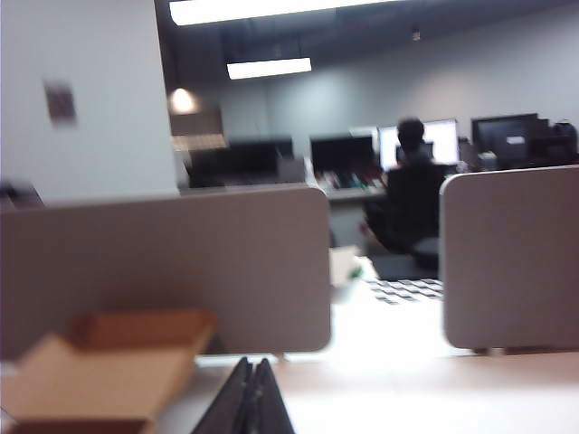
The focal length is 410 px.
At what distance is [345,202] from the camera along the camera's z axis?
12.613 feet

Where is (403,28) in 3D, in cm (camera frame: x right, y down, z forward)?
(126.8, -217.6, 480.2)

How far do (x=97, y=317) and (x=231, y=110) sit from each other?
4.721m

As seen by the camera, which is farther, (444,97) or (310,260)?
(444,97)

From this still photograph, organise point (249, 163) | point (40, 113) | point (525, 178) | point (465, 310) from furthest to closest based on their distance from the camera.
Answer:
point (249, 163)
point (40, 113)
point (465, 310)
point (525, 178)

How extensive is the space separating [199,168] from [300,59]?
90.05 inches

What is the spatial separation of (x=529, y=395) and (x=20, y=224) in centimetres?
91.4

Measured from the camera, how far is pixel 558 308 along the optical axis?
757 mm

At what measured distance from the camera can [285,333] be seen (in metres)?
0.775

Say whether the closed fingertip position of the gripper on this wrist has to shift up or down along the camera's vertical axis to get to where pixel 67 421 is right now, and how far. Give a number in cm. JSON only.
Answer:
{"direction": "down", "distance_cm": 24.0}

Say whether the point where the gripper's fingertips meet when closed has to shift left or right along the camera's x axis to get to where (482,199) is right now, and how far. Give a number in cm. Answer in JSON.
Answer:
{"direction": "right", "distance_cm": 33.7}

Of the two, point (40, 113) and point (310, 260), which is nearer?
point (310, 260)

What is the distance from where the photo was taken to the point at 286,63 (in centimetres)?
505.4

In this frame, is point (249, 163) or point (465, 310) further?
point (249, 163)

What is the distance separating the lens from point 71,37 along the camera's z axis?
2.270 metres

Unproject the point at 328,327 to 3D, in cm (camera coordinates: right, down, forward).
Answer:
(6.4, 21.0, 77.0)

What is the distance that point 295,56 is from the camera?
5.092m

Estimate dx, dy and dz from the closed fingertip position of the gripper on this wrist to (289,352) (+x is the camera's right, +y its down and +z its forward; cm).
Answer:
(0.0, 22.2, 68.7)

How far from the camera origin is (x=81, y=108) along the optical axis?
2.326 m

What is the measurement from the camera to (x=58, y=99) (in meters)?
2.236

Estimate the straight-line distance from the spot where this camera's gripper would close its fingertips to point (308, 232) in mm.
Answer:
639

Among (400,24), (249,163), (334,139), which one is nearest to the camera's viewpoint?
(249,163)

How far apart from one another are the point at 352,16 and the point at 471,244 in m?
4.788

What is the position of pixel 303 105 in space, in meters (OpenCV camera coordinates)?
(0.111, -1.386, 5.162)

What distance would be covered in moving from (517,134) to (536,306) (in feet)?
14.519

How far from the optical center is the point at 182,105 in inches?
191.14

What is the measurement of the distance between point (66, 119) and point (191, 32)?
3236 millimetres
